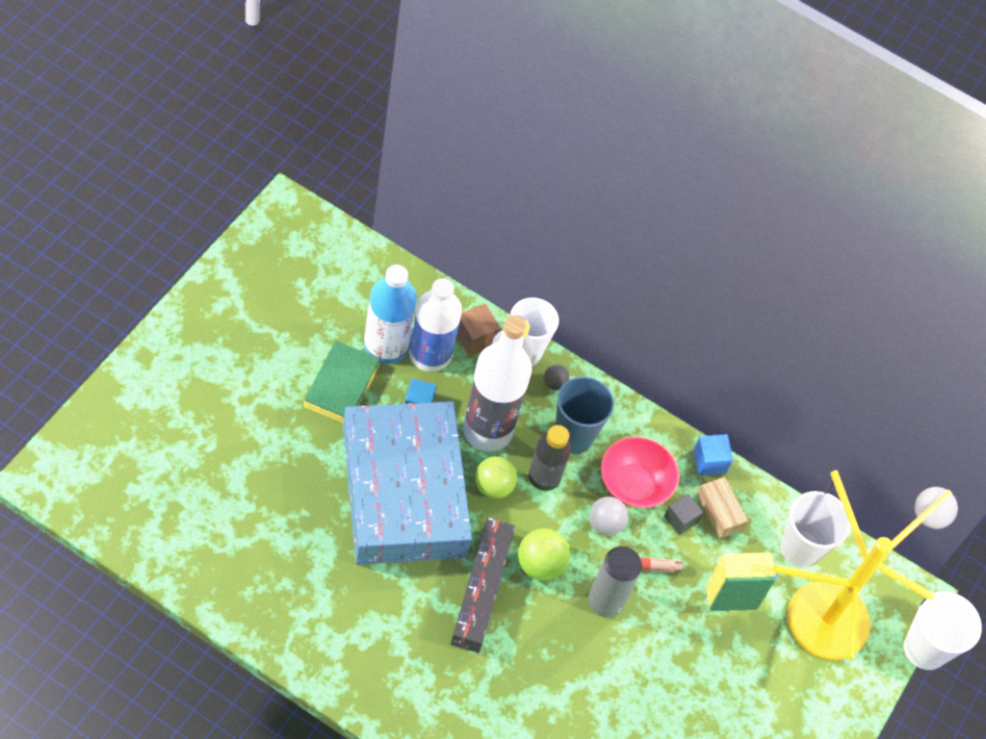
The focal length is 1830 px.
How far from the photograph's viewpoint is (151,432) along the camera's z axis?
2.659m

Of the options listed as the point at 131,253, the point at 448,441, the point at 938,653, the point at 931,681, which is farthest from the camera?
the point at 131,253

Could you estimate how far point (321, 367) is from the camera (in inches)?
107.20

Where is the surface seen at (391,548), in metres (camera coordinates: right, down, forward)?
(-0.142, 0.252, 2.562)

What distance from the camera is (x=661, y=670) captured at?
257.3 centimetres

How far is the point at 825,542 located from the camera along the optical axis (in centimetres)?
258.2

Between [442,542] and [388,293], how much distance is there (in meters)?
0.366

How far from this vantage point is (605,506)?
263.0cm

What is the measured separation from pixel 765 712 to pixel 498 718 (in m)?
0.378

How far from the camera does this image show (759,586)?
2.506 metres

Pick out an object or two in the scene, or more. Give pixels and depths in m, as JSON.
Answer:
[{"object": "sponge", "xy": [341, 381], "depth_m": 2.714}, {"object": "box", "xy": [482, 585], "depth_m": 2.563}]

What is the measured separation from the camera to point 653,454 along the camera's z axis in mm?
2725

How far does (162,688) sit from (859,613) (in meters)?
1.209

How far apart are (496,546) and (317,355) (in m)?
0.416

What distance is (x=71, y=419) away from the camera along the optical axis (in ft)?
8.707

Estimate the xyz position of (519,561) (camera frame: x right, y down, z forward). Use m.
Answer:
(0.038, 0.273, 2.597)

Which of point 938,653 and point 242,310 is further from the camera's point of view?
point 242,310

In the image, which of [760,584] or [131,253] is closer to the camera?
[760,584]
